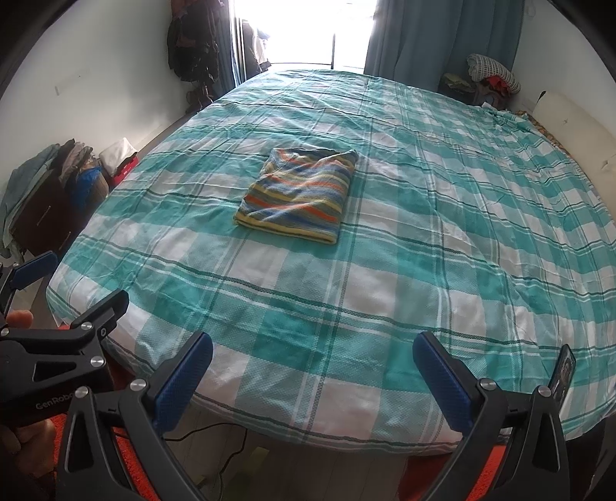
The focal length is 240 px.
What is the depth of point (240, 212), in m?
0.39
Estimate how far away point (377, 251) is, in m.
0.38
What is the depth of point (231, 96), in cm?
83.5
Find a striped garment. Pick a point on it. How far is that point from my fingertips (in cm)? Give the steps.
Where the fingertips would meet: at (312, 330), depth ≈ 12.9 cm
Striped garment: at (300, 195), depth ≈ 42.3 cm
Ahead = object depth - fingertip depth = 42.3 - 12.9 = 29.4 cm
Right of the fingertips ≈ -1.8 cm
Down from the fingertips ≈ -16.4 cm
Straight-line distance = √(ahead² + right² + down²) = √(29.4² + (-1.8)² + (-16.4)²) = 33.7 cm
